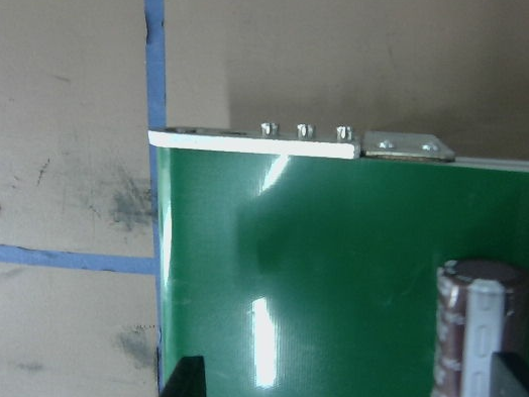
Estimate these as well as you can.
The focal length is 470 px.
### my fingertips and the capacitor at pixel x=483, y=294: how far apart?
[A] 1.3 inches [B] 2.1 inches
[B] 2.1 inches

